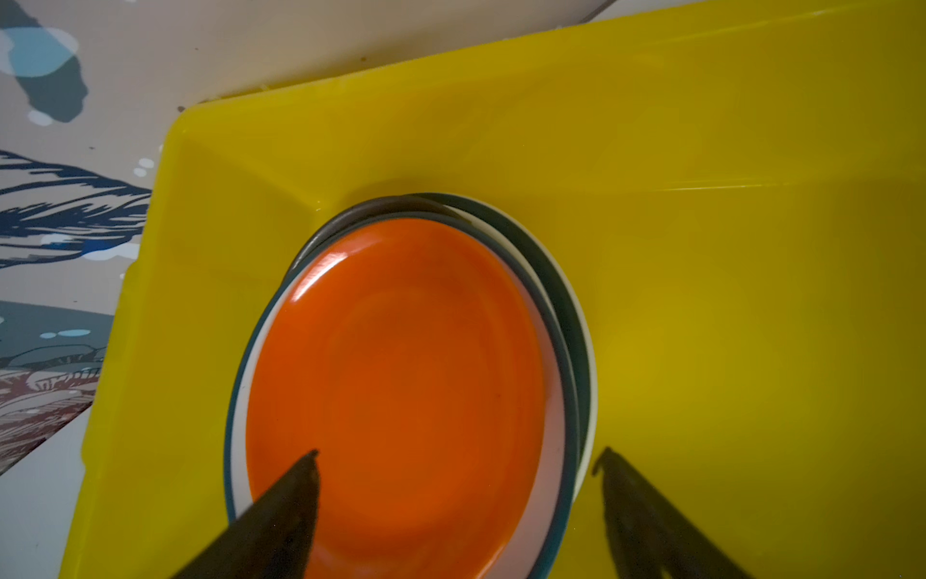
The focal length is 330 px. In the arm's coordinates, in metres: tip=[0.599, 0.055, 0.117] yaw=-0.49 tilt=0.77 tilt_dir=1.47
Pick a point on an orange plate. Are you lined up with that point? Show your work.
Orange plate: pixel (401, 350)
Spot straight below the gripper: (520, 425)
Error right in the image ≈ -0.046 m
Error up in the image ≈ 0.035 m
Image right, in the arm's axes = (cos(yaw), sin(yaw)) = (cos(-0.49), sin(-0.49)) = (0.882, -0.471)
Image up, in the arm's axes = (-sin(yaw), cos(yaw)) = (0.471, 0.882)
Move = error right × image right + error up × image up = -0.046 × (0.882, -0.471) + 0.035 × (0.471, 0.882) = (-0.024, 0.053) m
Target = tip + move = (0.599, 0.055) + (-0.024, 0.053) = (0.575, 0.108) m
Length of the move = √((-0.024)² + 0.053²) = 0.058 m
Lined up (within 0.02 m)? 0.058 ≥ 0.02, so no
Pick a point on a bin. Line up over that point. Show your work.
Bin: pixel (701, 150)
Spot straight below the gripper: (520, 425)
Error right in the image ≈ 0.090 m
Error up in the image ≈ 0.112 m
Image right, in the arm's axes = (cos(yaw), sin(yaw)) = (cos(-0.49), sin(-0.49)) = (0.882, -0.471)
Image up, in the arm's axes = (-sin(yaw), cos(yaw)) = (0.471, 0.882)
Move = error right × image right + error up × image up = 0.090 × (0.882, -0.471) + 0.112 × (0.471, 0.882) = (0.132, 0.056) m
Target = tip + move = (0.599, 0.055) + (0.132, 0.056) = (0.731, 0.111) m
Length of the move = √(0.132² + 0.056²) = 0.143 m
Lined up to begin with (within 0.02 m)? 0.143 ≥ 0.02, so no
